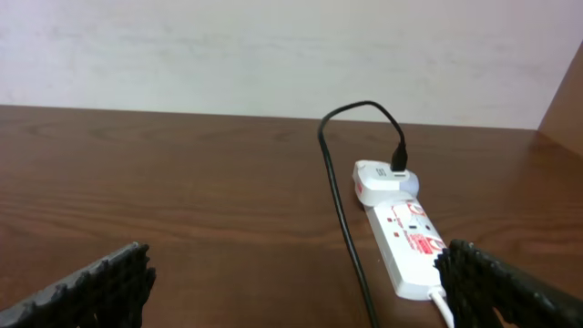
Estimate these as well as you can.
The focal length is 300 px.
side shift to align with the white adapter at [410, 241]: right by 0.122 m
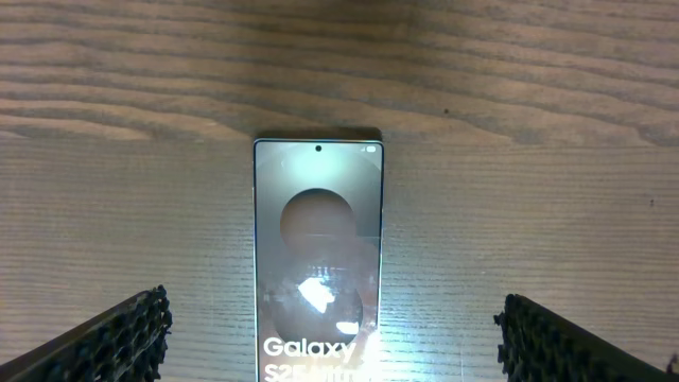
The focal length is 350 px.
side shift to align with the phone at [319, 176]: left by 0.013 m
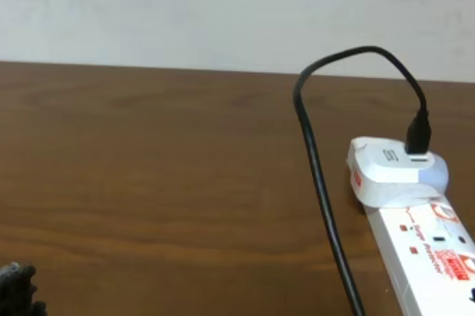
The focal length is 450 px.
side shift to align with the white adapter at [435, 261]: right by 0.122 m
